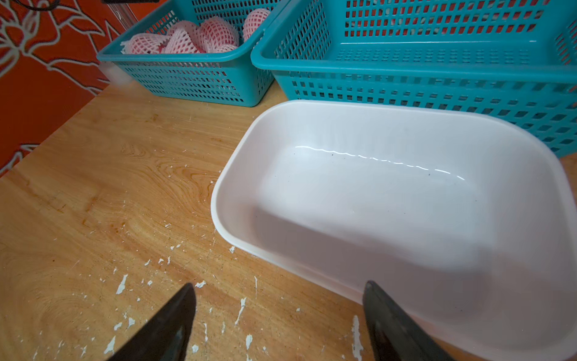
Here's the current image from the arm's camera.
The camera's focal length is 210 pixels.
Is the spot at (415,83) or the spot at (305,166) the nearer one?
A: the spot at (415,83) B: the spot at (305,166)
A
how far the spot at (284,350) from the spot at (154,75)
A: 1207 mm B: 449 mm C: 1979 mm D: 736 mm
B
How far is the spot at (40,321) located from the spot at (305,166)?
A: 356 mm B: 233 mm
A
What's the z-distance of the spot at (40,321) from the camera?
A: 401 mm B: 230 mm
B
Camera-to-spot at (65,267) range?
A: 465 mm B: 822 mm C: 149 mm D: 263 mm
D
Tell me how much more distant the spot at (154,75) is than the spot at (523,114).
A: 688 mm B: 1348 mm C: 179 mm D: 351 mm
C
